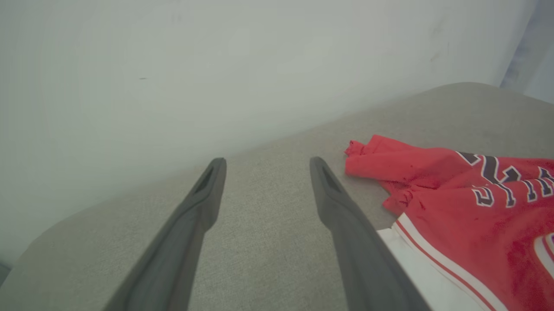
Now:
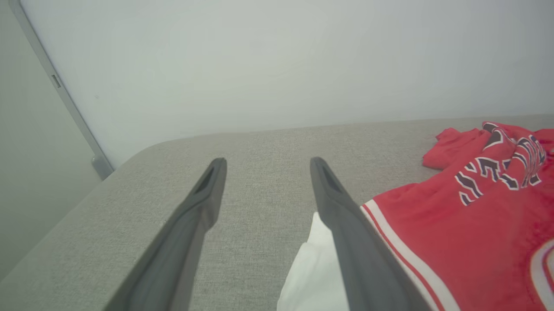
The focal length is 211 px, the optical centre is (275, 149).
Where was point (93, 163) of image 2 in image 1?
out of view
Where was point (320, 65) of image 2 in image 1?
[222, 89]
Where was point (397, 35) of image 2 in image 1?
[289, 49]
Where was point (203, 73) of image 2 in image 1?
[81, 122]
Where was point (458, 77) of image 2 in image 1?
[347, 77]
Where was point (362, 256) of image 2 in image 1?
on the gripper
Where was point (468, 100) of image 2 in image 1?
[358, 94]
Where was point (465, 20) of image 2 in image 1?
[343, 28]
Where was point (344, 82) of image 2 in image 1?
[251, 100]
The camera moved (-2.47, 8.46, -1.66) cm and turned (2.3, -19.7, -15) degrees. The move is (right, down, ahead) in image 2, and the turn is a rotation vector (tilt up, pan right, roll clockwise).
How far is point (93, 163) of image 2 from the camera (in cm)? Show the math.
In image 1: out of view, so can't triangulate
Estimated depth ≈ 72.9 cm
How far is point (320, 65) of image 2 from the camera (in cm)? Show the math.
In image 1: (222, 89)
Lens distortion: small
With the camera's turn undone = (222, 89) rotated by (-2.3, 19.7, 15) degrees = (311, 97)
Parallax in y = 97 - 65 = 32 px
Pixels from centre = 97 - 149 = -52 px
Depth = (focal length × move down - pixels from centre × move ahead) / parallax = (211 × 8.46 - (-52) × (-1.66)) / 32 = (1785.06 - 86.32) / 32 = 1698.74 / 32 = 53.1 cm
